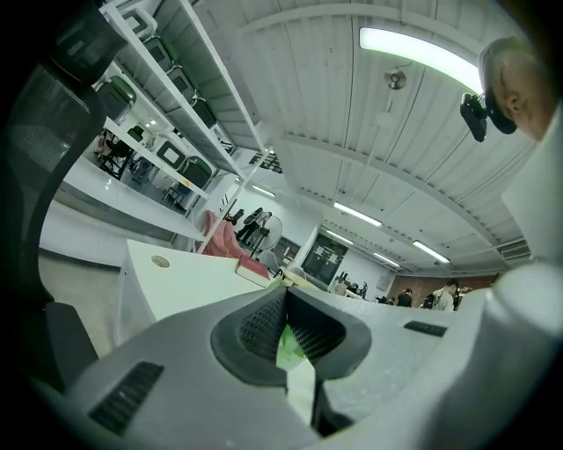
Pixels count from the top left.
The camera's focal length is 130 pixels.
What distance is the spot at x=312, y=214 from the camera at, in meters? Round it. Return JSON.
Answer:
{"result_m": 4.83}
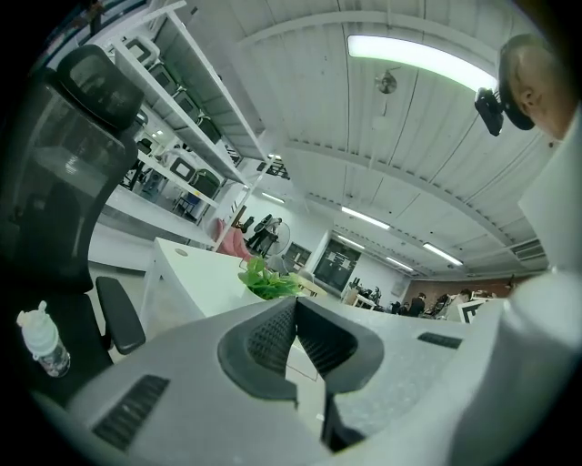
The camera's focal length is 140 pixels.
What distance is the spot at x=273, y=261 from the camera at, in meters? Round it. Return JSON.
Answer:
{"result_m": 2.38}
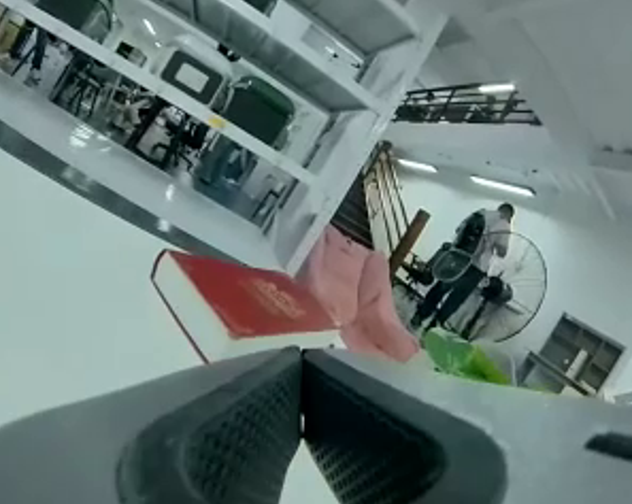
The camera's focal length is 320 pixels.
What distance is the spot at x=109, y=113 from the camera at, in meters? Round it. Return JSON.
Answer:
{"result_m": 3.60}
